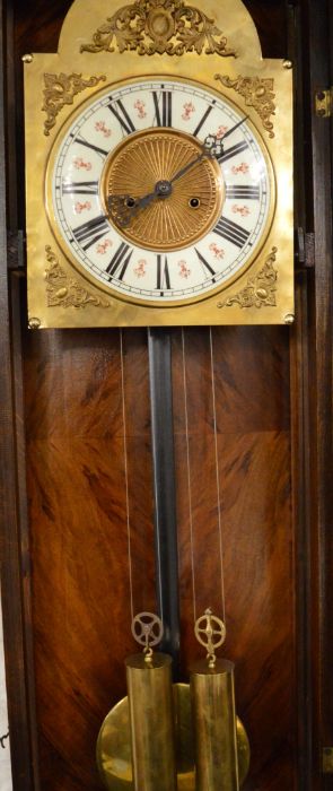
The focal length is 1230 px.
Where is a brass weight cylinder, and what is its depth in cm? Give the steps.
Location: (151, 722)
Endpoints: (142, 654), (156, 790)
Size in pixels = √((156 - 142)² + (790 - 654)²) = 137 px
Actual size ≈ 14.1 cm
Depth = focal length · actual size / size in pixels = 1230 · 14.1 / 137 = 126.6 cm
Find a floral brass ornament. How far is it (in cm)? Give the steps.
Location: (67, 287)
Endpoints: (45, 251), (108, 306)
Size in pixels = √((108 - 45)² + (306 - 251)²) = 84 px
Actual size ≈ 8.8 cm
Depth = focal length · actual size / size in pixels = 1230 · 8.8 / 84 = 128.9 cm
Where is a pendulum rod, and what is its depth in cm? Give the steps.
Location: (165, 490)
Endpoints: (158, 328), (175, 674)
Size in pixels = √((175 - 158)² + (674 - 328)²) = 346 px
Actual size ≈ 37.6 cm
Depth = focal length · actual size / size in pixels = 1230 · 37.6 / 346 = 133.7 cm
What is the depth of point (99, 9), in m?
1.289
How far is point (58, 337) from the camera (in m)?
1.376
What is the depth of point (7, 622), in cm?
128.8
